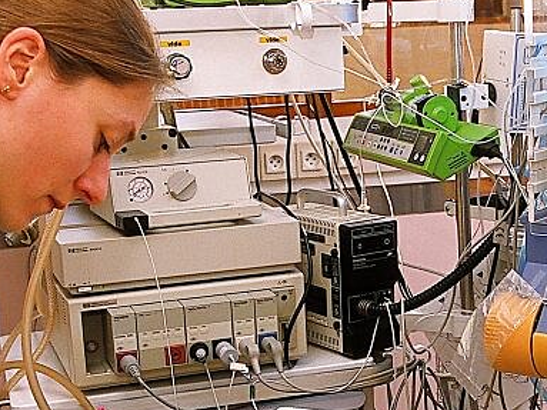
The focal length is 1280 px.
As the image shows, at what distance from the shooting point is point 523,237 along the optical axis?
2108 millimetres

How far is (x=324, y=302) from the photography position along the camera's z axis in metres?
2.24

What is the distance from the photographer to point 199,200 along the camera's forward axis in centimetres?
212

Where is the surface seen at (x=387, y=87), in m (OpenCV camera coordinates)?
(0.21, -0.21, 2.36)

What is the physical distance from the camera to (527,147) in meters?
2.08

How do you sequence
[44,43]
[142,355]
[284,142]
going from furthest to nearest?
1. [284,142]
2. [142,355]
3. [44,43]

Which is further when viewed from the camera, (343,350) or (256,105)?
(256,105)

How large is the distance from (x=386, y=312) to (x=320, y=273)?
0.13 m

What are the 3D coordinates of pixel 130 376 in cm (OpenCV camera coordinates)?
(-23, 27, 207)

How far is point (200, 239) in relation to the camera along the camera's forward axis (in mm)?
2096

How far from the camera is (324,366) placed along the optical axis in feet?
7.08

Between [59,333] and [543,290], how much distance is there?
0.83 meters

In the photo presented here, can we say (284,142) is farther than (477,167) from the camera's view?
Yes

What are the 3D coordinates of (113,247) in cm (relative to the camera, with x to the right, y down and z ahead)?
(-25, 7, 206)

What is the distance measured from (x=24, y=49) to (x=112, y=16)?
0.09m

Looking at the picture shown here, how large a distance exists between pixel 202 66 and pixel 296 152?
0.92m

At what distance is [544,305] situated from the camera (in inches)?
71.4

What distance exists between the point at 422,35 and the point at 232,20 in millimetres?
1276

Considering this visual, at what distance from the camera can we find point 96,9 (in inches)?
48.8

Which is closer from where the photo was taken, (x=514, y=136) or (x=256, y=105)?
(x=514, y=136)

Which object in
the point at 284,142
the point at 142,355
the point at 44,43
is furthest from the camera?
the point at 284,142

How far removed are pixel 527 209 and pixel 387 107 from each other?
0.35 meters

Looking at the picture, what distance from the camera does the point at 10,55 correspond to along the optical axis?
1204 mm
